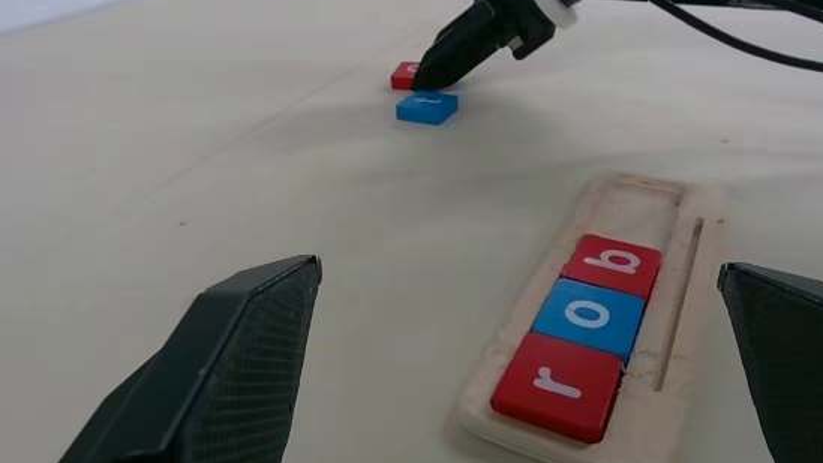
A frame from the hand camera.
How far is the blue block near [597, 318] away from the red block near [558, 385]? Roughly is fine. 35 mm
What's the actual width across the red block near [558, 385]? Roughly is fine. 32 mm
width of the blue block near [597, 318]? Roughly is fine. 31 mm
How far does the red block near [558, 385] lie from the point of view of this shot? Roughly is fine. 171 mm
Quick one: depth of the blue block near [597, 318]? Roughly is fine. 197 mm
